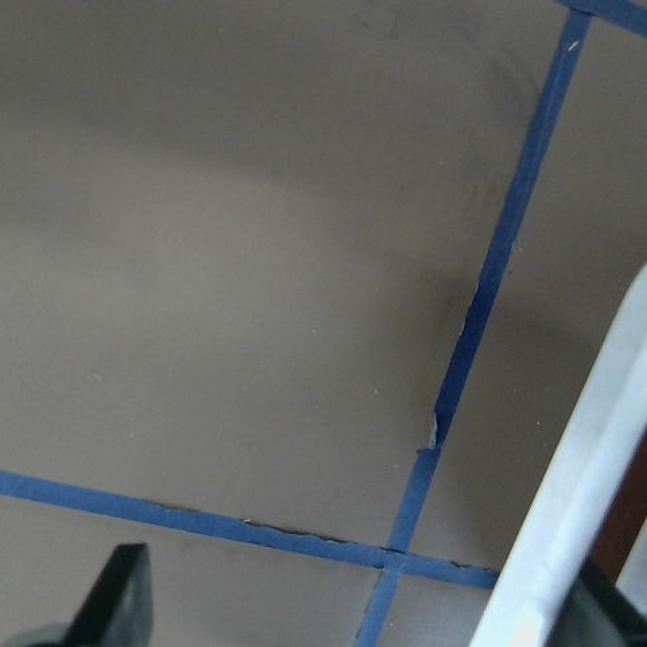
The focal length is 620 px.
Identify whether the handle @ 584,472 is left or right of the gripper in the image.
=> right
need the TCP aimed at the handle @ 584,472, camera frame up or down?
=> up
